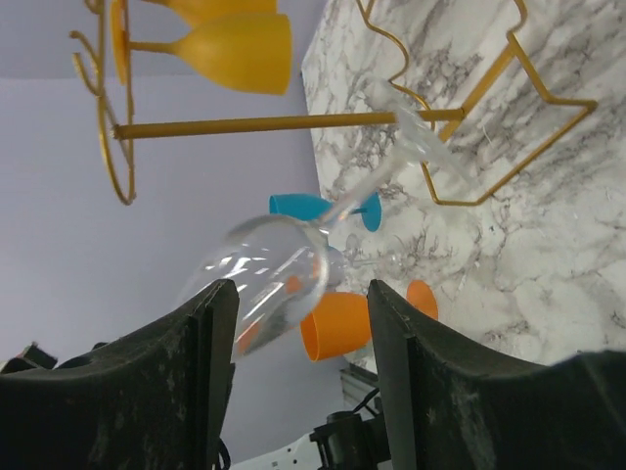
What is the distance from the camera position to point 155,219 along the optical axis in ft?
2.734

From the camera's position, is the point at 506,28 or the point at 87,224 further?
the point at 87,224

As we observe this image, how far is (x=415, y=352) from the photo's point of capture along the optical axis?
7.8 centimetres

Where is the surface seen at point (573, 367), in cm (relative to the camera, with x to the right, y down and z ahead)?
(2.2, 1.1, 3.3)

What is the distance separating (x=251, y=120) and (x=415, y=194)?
0.961ft

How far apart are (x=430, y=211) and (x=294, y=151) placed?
20.95 inches

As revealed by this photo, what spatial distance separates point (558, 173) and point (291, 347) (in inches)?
26.81

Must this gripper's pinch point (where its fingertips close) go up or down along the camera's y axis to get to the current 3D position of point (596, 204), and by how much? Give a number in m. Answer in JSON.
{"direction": "up", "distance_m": 0.045}

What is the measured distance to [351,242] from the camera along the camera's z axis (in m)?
0.744

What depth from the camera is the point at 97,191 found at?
0.814 meters

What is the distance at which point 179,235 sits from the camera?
2.759ft

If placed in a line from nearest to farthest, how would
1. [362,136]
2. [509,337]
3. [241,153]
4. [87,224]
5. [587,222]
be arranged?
[587,222], [509,337], [362,136], [87,224], [241,153]

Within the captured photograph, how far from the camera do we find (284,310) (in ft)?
0.686

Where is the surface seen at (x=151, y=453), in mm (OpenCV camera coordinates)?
(-31, 41, 72)

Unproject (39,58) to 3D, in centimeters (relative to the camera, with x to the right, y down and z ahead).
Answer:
(-56.1, -36.4, 76.9)

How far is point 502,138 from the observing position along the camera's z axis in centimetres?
36.2

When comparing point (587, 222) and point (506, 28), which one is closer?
point (587, 222)

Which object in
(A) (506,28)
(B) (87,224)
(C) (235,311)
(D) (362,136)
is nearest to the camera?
(C) (235,311)

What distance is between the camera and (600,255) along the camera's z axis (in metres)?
0.285

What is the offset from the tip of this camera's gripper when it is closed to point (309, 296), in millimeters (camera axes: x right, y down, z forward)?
(2, 12, 61)

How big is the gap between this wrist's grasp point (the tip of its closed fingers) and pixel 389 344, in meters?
0.056

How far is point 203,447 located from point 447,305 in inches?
16.57

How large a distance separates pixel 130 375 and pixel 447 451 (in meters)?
0.055

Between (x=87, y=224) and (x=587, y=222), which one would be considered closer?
(x=587, y=222)

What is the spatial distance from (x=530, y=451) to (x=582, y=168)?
318 millimetres

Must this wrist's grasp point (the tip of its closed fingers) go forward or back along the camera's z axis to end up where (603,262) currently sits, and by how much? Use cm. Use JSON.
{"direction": "forward", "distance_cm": 13.4}

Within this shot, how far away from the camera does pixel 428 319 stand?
9.9cm
